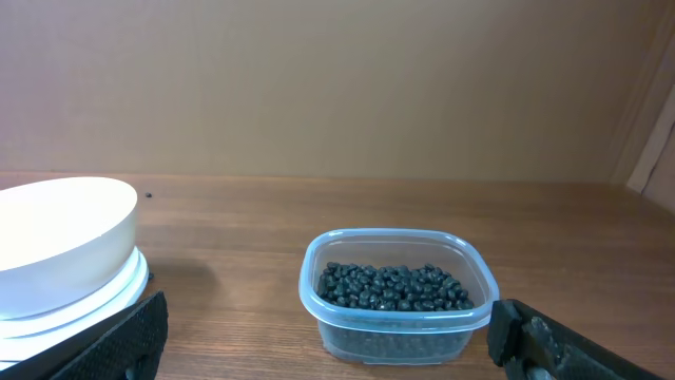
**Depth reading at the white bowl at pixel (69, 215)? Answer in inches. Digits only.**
15.0

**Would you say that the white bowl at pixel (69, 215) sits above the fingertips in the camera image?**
yes

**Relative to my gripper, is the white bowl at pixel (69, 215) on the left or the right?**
left

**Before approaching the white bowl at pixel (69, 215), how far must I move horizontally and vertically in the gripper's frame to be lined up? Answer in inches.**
left 11.8; down 4.5

